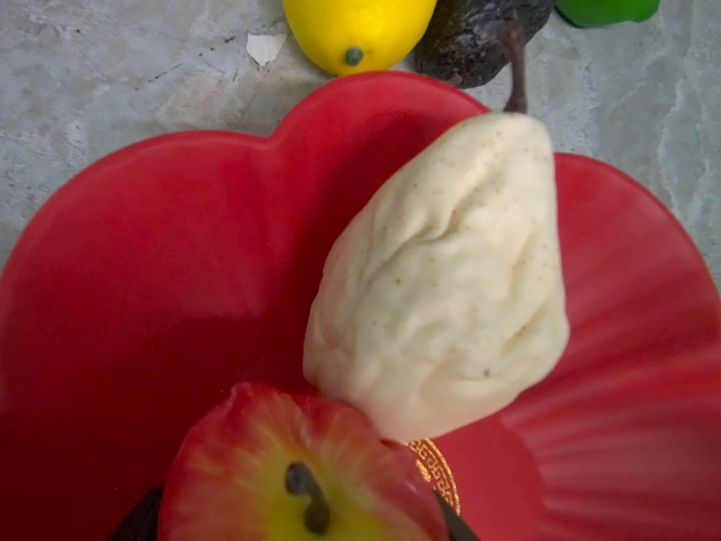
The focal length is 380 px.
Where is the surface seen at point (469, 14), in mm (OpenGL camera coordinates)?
(42, 96, -170)

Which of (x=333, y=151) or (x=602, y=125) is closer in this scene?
(x=333, y=151)

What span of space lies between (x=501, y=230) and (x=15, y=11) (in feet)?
0.619

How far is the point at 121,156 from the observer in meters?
0.085

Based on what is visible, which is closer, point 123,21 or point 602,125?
point 123,21

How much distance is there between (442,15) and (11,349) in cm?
18.9

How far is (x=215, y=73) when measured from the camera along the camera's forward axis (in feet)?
0.512

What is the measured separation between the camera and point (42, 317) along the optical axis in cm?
7.3

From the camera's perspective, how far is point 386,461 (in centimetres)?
7.8

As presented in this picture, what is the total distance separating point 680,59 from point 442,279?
0.289 metres

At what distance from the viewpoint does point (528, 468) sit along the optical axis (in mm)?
164

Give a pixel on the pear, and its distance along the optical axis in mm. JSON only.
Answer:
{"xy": [439, 286], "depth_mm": 92}

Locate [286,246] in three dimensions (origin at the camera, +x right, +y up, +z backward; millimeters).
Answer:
(-25, 7, -123)

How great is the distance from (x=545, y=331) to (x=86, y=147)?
15.8 cm

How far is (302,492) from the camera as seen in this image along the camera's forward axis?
0.067 m

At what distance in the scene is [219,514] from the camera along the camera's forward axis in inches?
2.42

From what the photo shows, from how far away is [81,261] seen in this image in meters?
0.082

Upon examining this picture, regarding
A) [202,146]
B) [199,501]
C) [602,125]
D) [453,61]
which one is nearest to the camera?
[199,501]
